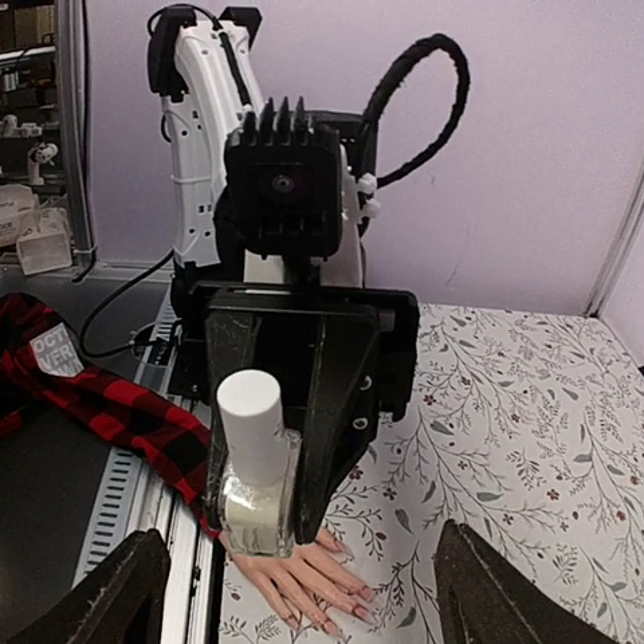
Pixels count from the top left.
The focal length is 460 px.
the white cap near 247,395 real width: 14 mm.
the white cap near 247,395 depth (from camera): 108 mm.
